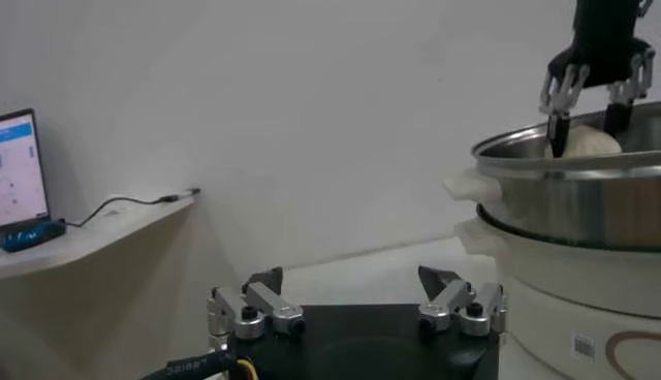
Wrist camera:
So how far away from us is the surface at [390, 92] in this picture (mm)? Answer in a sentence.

I'd say 672 mm.

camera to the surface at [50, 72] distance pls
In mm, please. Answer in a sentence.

The surface at [50, 72] sits about 713 mm away.

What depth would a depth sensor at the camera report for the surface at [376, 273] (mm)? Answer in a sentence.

It's roughly 643 mm from the lens.

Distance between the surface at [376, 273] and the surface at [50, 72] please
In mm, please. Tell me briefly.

About 798 mm, straight-line.

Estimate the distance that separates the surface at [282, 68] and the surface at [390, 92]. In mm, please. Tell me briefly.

~221 mm

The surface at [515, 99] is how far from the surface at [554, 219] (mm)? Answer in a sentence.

It's about 466 mm.

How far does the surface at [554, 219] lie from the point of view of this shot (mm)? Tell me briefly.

278 mm or so.

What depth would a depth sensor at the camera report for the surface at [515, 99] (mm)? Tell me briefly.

About 659 mm.

